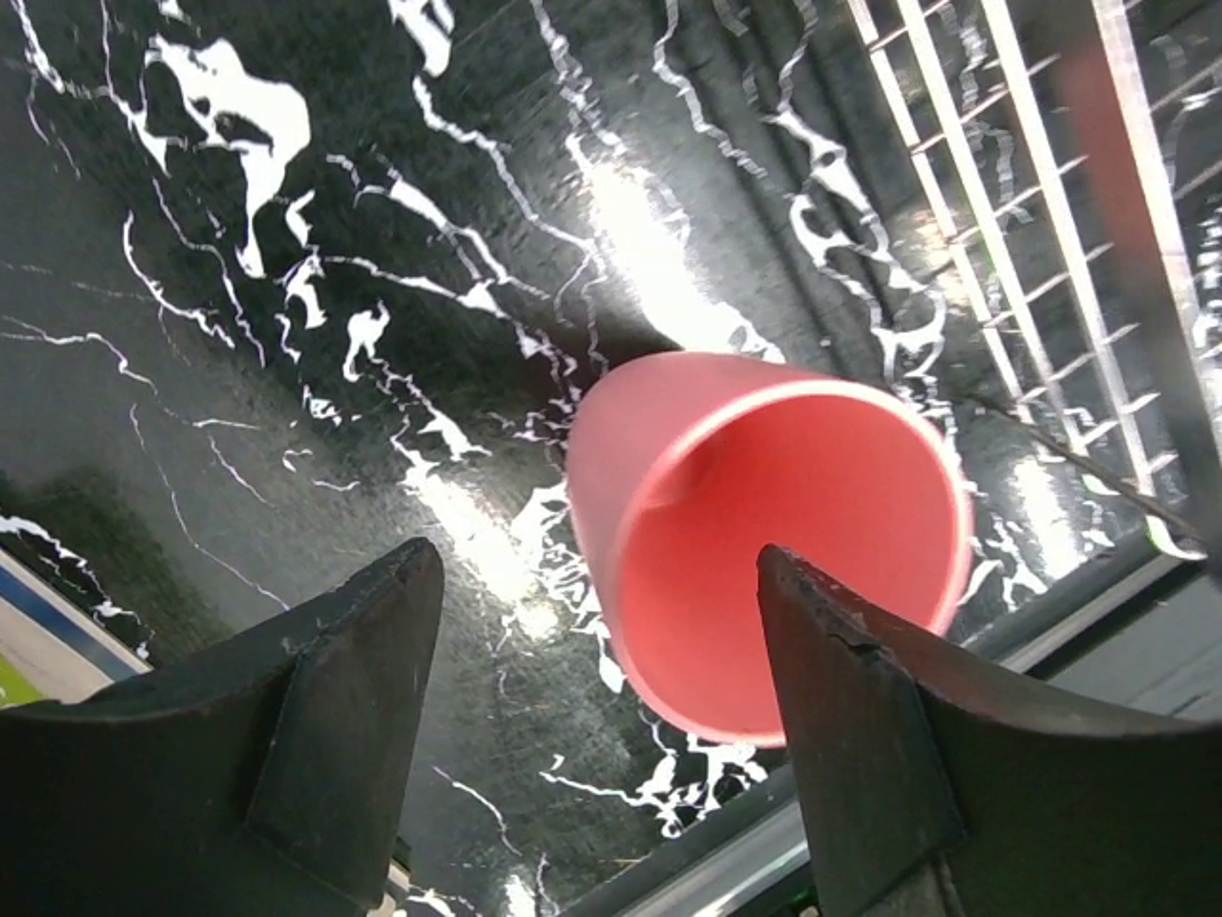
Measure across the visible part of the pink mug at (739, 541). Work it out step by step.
Physical size ~ 7.6 cm
Endpoints: (595, 589), (958, 470)
Apparent size = sqrt((958 - 595)**2 + (589 - 470)**2) = 382 px
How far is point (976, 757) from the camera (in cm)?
6.5
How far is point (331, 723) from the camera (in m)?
0.090
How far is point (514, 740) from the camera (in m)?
0.267
